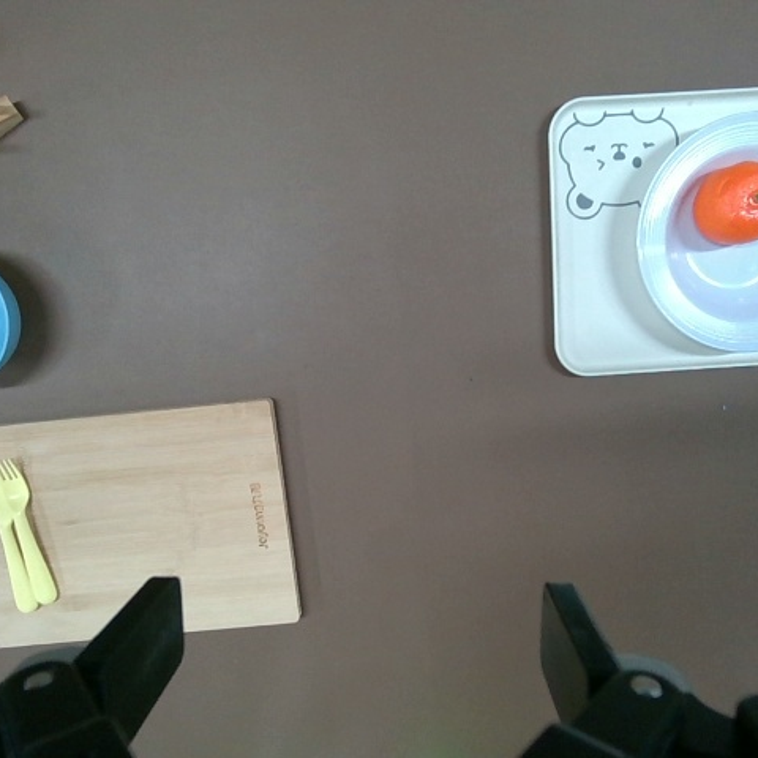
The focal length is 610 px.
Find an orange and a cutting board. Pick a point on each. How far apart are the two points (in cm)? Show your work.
Orange: pixel (741, 198), depth ~ 52.2 cm
Cutting board: pixel (152, 493), depth ~ 62.2 cm
Offset across the image ~ 61.0 cm
Depth offset = 62.2 - 52.2 = 10.0 cm
Straight-line distance = sqrt(offset across the image**2 + depth offset**2) = sqrt(61.0**2 + 10.0**2) = 61.8 cm
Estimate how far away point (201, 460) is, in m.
0.618
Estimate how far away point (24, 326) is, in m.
0.612
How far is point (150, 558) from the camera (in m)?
0.633
